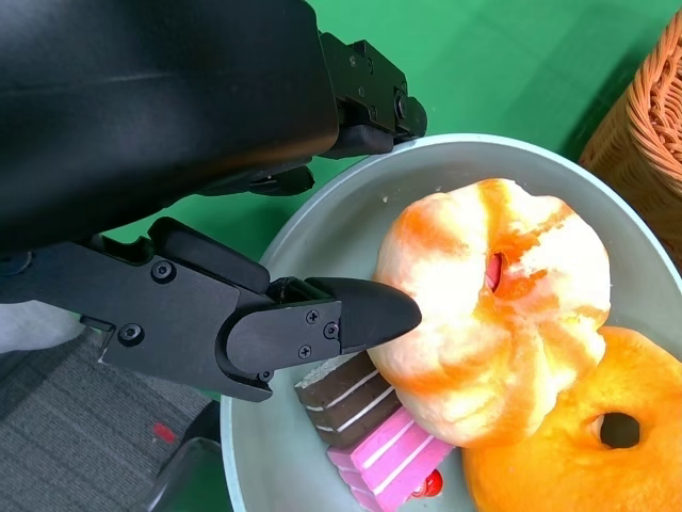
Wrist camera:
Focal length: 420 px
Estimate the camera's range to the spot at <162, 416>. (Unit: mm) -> 876
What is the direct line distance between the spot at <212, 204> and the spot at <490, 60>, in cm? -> 21.4
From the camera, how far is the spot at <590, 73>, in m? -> 0.307
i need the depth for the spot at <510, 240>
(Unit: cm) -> 15.5
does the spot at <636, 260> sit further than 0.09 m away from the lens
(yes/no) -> Yes.
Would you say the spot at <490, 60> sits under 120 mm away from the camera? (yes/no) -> No.
